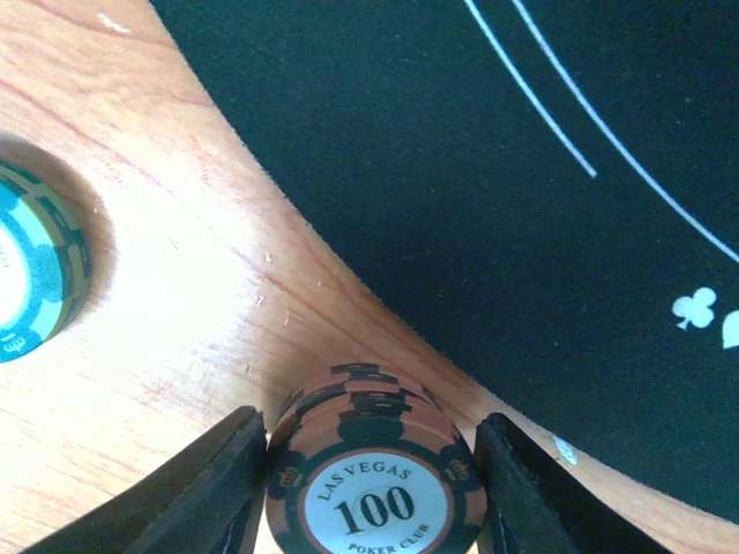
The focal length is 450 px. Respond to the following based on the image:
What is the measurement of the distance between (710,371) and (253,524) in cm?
10.0

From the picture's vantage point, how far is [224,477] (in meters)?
0.07

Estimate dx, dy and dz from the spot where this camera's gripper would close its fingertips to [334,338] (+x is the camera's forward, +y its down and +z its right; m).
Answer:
(0.001, -0.020, -0.009)

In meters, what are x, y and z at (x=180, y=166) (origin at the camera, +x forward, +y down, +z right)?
(0.087, -0.021, -0.036)

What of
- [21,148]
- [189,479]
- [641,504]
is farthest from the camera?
[641,504]

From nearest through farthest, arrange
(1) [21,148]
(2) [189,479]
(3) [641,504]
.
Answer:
1. (2) [189,479]
2. (1) [21,148]
3. (3) [641,504]

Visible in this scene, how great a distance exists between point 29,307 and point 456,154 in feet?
0.28

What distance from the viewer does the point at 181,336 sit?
0.10 meters

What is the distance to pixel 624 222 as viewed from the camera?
0.285 feet

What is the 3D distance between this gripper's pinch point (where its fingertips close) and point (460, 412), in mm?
20

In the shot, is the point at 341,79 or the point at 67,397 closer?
the point at 341,79

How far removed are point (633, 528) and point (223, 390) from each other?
0.262 feet

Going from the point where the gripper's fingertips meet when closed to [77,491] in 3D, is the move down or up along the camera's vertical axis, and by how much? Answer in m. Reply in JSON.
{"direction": "down", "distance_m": 0.019}

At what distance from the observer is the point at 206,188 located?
8.8 centimetres

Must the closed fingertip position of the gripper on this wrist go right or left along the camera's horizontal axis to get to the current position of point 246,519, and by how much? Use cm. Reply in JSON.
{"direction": "left", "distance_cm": 2.4}

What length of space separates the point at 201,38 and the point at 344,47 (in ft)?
0.08

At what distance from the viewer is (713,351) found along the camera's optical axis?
0.09 m

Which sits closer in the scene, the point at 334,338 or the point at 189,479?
the point at 189,479

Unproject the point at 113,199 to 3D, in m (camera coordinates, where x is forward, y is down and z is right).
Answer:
(0.088, -0.015, -0.051)

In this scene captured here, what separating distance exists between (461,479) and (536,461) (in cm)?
1.6

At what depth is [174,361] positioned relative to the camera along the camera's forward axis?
0.324 feet

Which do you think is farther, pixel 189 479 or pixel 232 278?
pixel 232 278

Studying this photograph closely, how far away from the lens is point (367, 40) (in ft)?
0.26

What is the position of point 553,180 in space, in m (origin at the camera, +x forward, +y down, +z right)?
(0.085, -0.018, 0.034)

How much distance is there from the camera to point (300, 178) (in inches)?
3.36

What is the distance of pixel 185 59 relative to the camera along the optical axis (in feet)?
0.26

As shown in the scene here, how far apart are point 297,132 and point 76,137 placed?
43 millimetres
